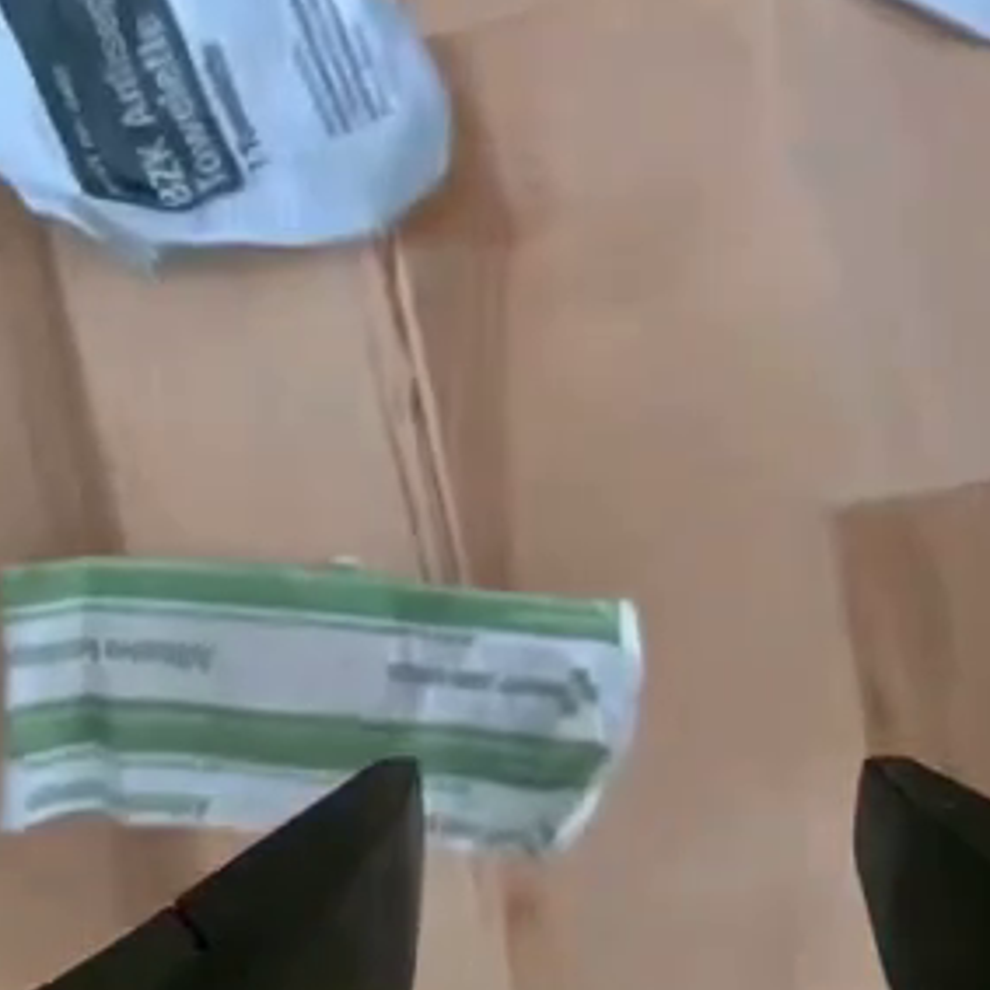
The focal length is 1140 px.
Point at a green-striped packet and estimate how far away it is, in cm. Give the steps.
Position in the image: (222, 680)
Endpoints: (6, 689), (632, 720)
Size in pixels = sqrt((632 - 6)^2 + (720 - 689)^2) = 627 px
Physical size ≈ 8.1 cm
Depth = focal length * physical size / size in pixels = 1140 * 8.1 / 627 = 14.7 cm
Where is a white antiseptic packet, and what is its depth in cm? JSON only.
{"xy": [204, 110], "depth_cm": 13.4}
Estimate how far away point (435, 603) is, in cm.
13.9
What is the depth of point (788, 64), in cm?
12.6
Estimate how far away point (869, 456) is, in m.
0.132
